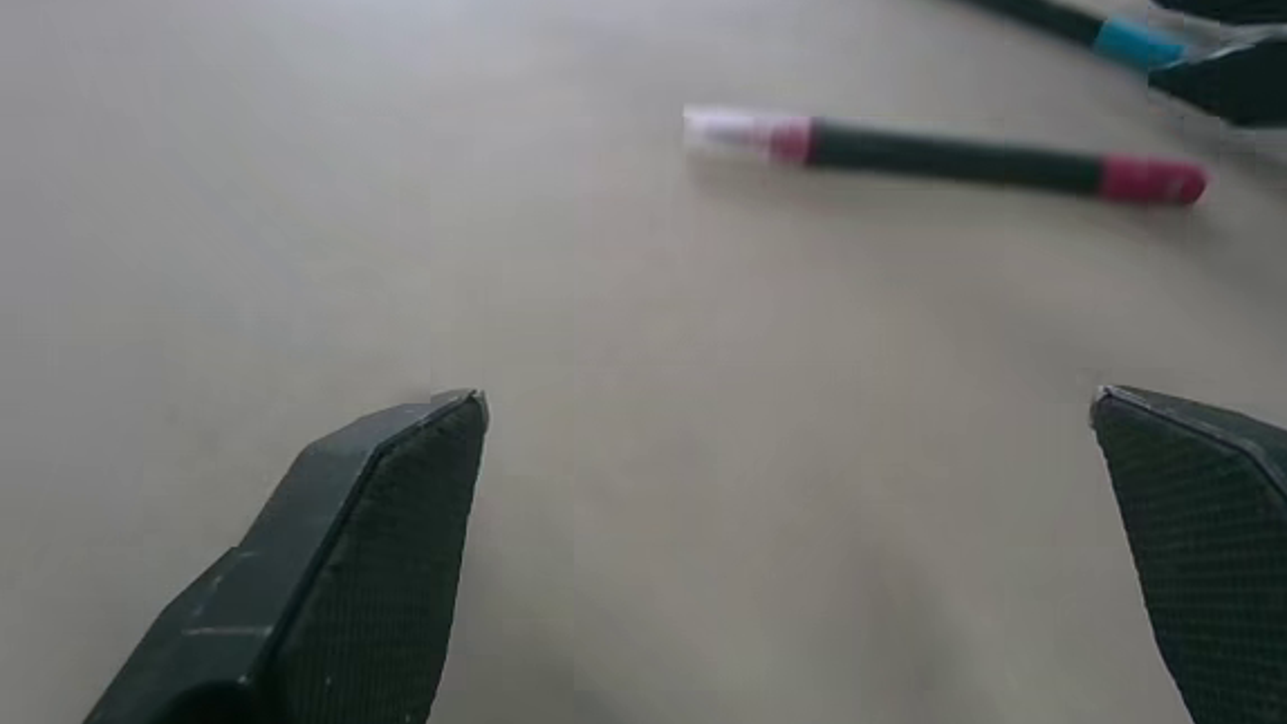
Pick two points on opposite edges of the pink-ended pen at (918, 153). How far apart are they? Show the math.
Real size ~ 13.3 cm
Opposite edges: (687, 127), (1204, 186)
Size in the image = sqrt((1204 - 687)**2 + (186 - 127)**2) = 520 px
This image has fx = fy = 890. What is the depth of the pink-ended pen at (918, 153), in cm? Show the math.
Distance from the camera = focal length * real size / size in the image = 890 * 13.3 / 520 = 22.8 cm
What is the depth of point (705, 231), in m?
0.19
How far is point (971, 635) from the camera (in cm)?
13.0
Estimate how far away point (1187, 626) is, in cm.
8.1
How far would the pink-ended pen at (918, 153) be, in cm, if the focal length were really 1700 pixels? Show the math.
Distance from the camera = focal length * real size / size in the image = 1700 * 13.3 / 520 = 43.5 cm
